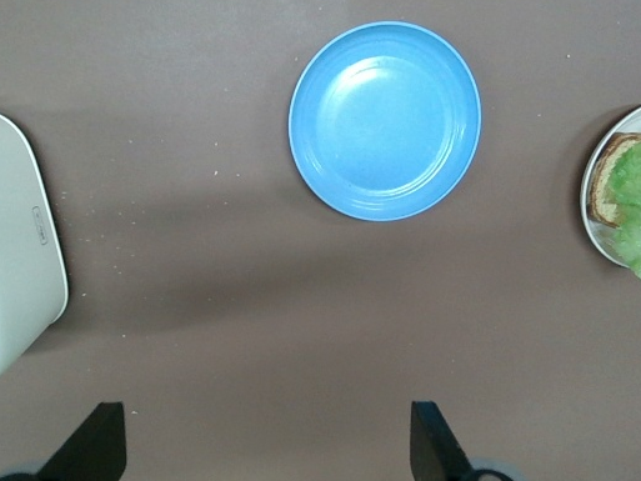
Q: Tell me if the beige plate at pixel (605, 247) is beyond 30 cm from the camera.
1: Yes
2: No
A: 1: Yes
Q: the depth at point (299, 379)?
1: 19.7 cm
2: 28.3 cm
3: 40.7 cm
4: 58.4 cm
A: 4: 58.4 cm
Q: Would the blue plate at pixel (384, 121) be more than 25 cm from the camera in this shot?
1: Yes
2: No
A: 1: Yes
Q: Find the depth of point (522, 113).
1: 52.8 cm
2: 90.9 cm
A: 1: 52.8 cm
